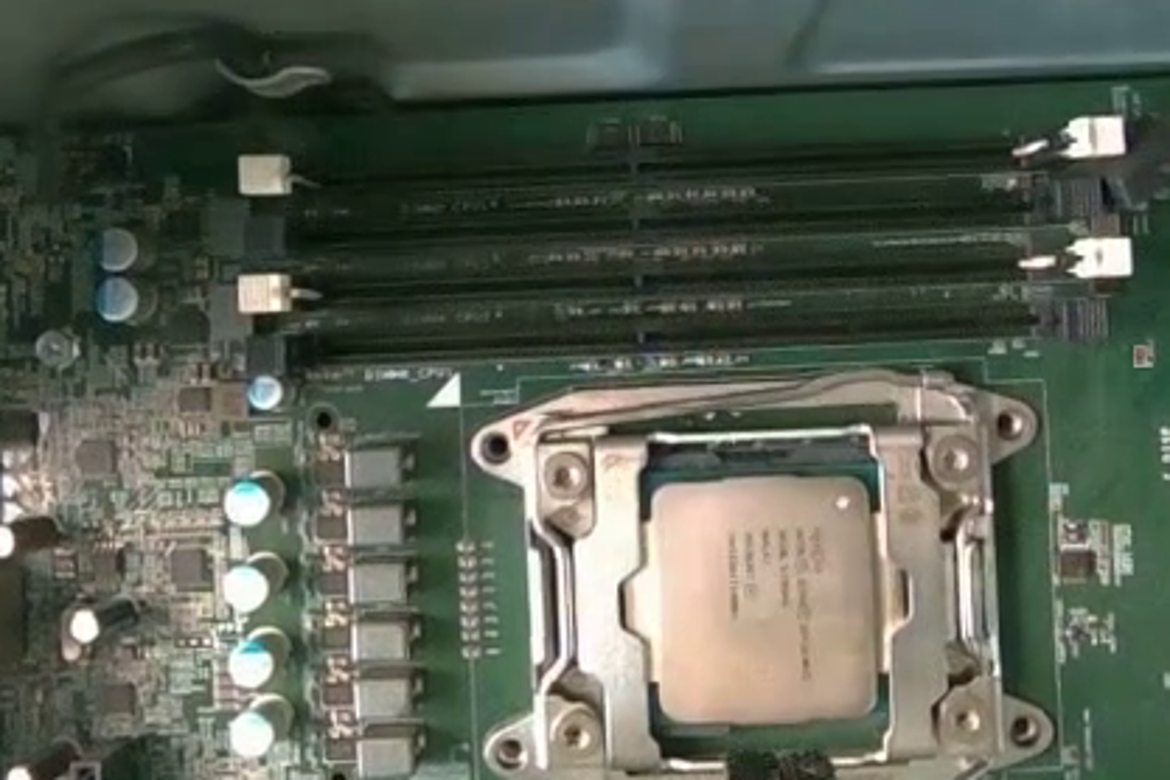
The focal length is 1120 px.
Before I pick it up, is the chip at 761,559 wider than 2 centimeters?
Yes.
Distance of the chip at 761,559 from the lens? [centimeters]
20 centimeters.
